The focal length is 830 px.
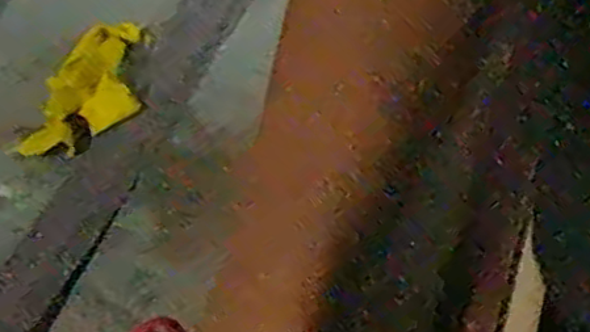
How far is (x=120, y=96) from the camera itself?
48.5 centimetres

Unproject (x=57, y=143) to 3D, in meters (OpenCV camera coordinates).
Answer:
(-0.133, -0.012, 0.470)

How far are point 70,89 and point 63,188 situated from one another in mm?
60

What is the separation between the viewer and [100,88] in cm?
48.6

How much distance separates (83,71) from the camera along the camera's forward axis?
1.589ft

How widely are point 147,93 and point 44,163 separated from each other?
0.234 ft

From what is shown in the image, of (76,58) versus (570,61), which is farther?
(76,58)

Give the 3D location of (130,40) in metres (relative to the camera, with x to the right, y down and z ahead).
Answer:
(-0.100, -0.077, 0.512)

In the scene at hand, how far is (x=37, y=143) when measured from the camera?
46.9 centimetres

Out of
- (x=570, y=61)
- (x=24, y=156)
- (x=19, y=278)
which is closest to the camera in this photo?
(x=570, y=61)

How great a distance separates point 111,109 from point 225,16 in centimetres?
10.9

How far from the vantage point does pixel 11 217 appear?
0.45 m

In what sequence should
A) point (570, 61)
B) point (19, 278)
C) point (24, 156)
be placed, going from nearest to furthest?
point (570, 61) → point (19, 278) → point (24, 156)

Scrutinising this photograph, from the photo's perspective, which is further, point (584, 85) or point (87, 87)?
point (87, 87)

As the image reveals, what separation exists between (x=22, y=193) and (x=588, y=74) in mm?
304

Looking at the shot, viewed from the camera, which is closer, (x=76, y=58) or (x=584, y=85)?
(x=584, y=85)

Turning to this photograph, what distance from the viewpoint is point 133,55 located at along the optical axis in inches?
19.84

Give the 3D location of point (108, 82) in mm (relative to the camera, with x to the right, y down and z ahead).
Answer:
(-109, -49, 488)

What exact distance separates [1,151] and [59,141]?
0.03 metres

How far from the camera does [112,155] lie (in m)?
0.47

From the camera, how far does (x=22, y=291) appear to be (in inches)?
16.30

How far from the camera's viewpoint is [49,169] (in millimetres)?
464
